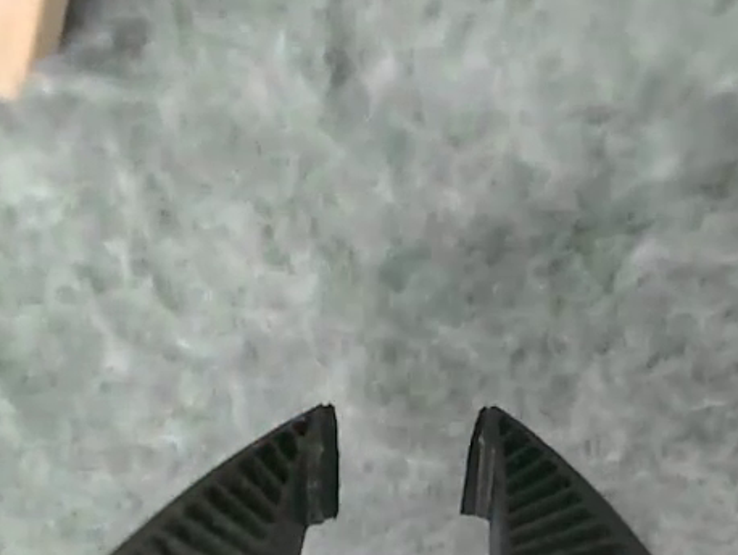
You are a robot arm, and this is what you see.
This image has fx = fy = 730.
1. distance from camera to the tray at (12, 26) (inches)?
Roughly 4.4 inches.
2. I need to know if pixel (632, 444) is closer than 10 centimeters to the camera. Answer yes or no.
No.
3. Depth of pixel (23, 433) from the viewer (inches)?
Looks like 5.5 inches.
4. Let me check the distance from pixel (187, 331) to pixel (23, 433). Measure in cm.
Looks like 3.9 centimeters.
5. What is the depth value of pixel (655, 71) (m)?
0.121 meters from the camera.
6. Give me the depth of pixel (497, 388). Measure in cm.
It's roughly 13.8 centimeters from the lens.
